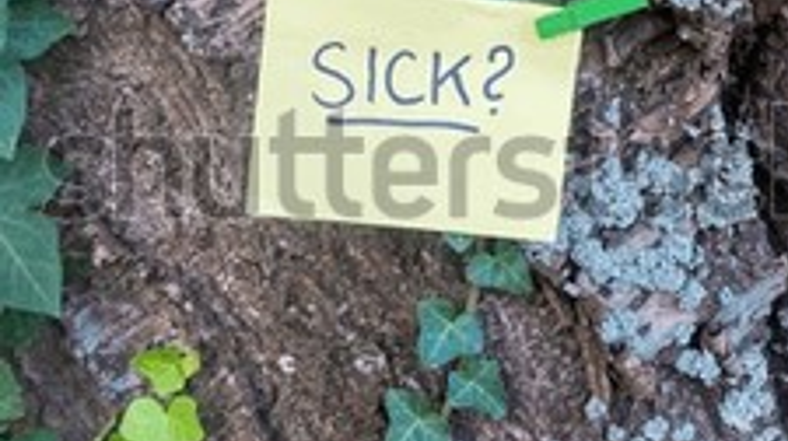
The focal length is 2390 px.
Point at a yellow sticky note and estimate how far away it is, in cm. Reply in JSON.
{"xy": [411, 110], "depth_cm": 78.3}
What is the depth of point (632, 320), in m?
0.79
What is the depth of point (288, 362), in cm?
79.2
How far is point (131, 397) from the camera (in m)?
0.80
